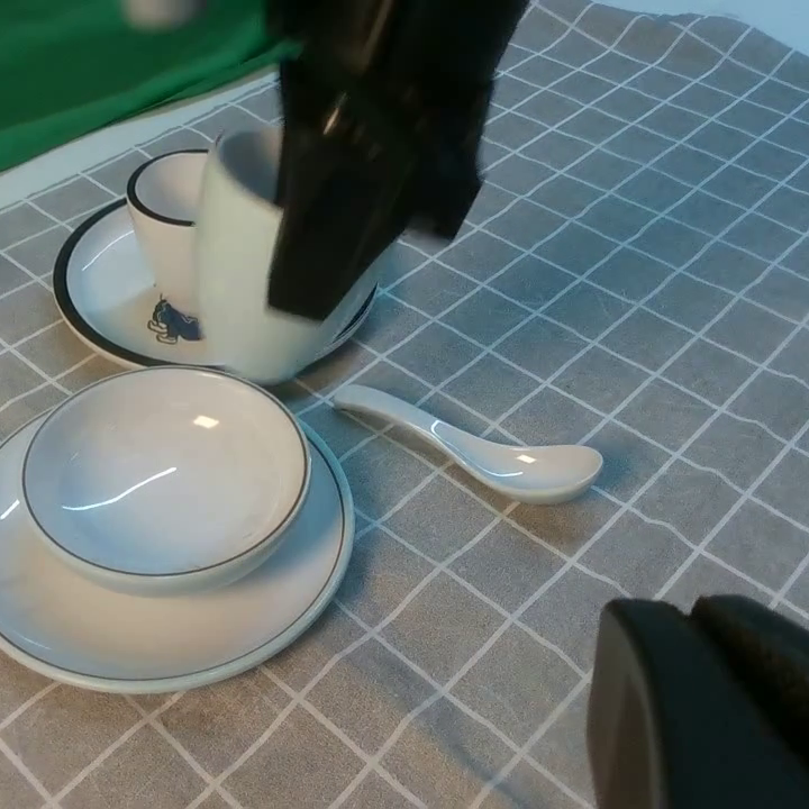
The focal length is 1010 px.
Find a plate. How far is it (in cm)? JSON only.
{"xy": [101, 638], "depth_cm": 42.8}
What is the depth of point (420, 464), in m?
0.514
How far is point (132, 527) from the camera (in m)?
0.461
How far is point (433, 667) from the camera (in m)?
0.430
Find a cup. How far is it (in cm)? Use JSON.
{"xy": [161, 194], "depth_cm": 55.6}
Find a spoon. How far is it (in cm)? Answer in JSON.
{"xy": [541, 475], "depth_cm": 49.6}
